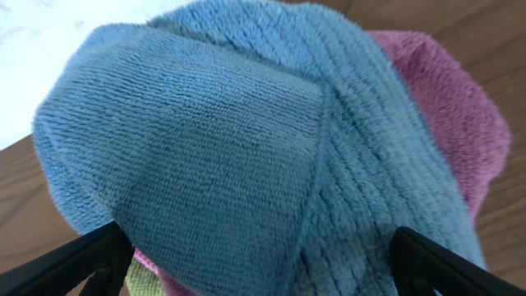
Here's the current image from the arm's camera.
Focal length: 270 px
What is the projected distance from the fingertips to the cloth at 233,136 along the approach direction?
I'd say 14 mm.
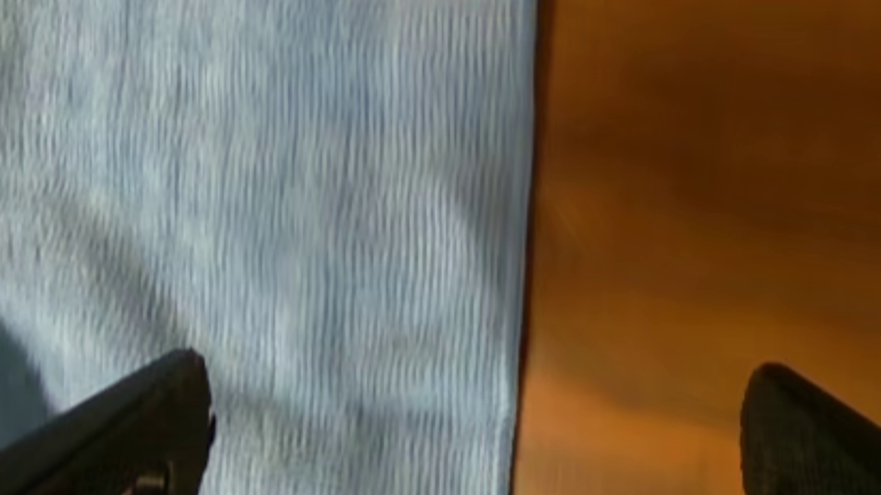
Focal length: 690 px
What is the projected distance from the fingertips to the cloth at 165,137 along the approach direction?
I'd say 79 mm.
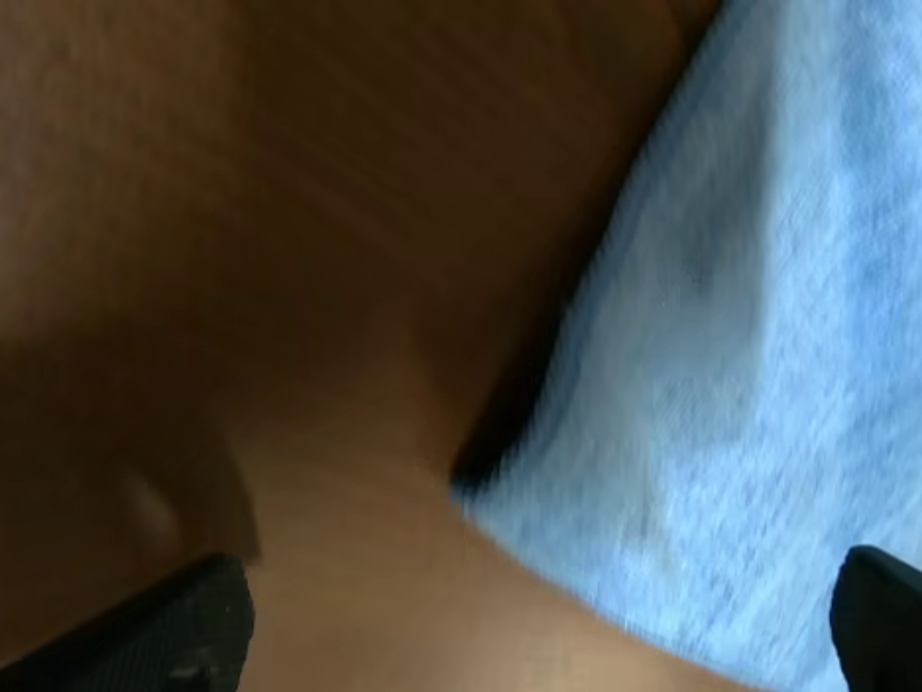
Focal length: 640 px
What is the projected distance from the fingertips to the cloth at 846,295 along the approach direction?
I'd say 93 mm.
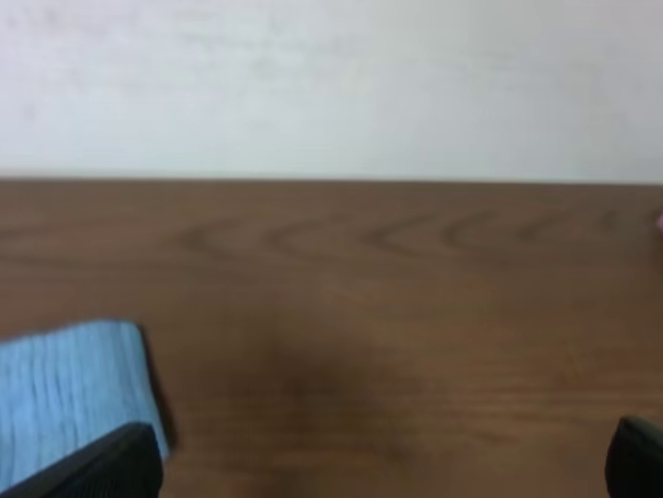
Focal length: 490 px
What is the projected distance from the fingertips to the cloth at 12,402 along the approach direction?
I'd say 185 mm.
